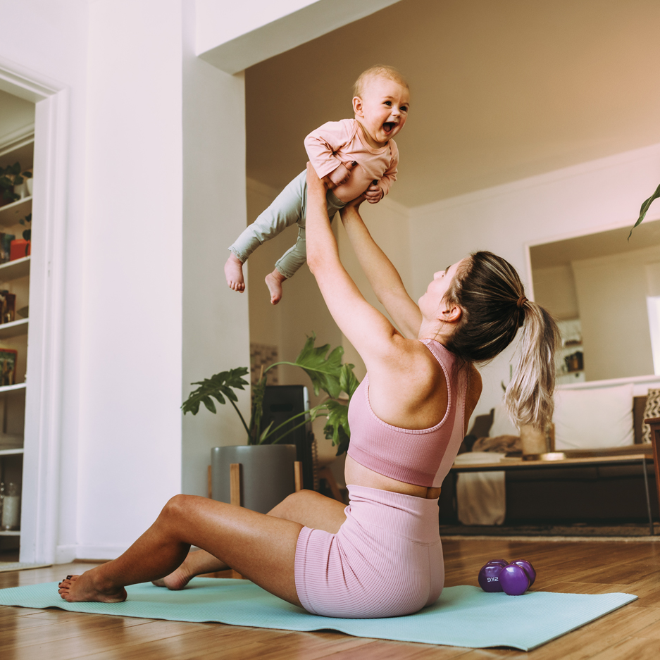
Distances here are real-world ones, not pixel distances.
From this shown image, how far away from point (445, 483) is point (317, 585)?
12.1 feet

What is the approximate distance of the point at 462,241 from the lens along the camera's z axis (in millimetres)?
6565

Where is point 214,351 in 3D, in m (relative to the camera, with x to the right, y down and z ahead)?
(-0.53, 0.10, 3.12)

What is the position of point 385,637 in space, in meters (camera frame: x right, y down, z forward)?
(0.11, 0.63, 1.38)

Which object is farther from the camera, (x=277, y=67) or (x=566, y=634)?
(x=277, y=67)

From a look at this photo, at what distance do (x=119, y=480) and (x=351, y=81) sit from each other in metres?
3.00

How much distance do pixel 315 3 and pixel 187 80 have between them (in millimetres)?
725

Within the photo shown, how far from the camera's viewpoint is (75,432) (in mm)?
3301

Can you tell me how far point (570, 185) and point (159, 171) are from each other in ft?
13.4

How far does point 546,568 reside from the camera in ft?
8.24

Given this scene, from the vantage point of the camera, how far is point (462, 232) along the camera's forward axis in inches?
259

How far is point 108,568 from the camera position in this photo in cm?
176

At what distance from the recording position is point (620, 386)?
5.22 m

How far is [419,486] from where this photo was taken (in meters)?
1.52

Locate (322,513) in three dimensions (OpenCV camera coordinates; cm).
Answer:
(-2, 49, 178)

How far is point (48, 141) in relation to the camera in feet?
11.3

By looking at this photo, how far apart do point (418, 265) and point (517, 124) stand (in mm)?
1943

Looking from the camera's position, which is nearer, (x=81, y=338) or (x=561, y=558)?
(x=561, y=558)

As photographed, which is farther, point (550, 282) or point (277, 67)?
point (550, 282)

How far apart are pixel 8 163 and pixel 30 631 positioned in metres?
3.87

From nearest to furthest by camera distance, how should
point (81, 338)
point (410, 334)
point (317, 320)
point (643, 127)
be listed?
1. point (410, 334)
2. point (81, 338)
3. point (643, 127)
4. point (317, 320)

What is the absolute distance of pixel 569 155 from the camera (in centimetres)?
575

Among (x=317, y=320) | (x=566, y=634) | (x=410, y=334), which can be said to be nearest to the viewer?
(x=566, y=634)
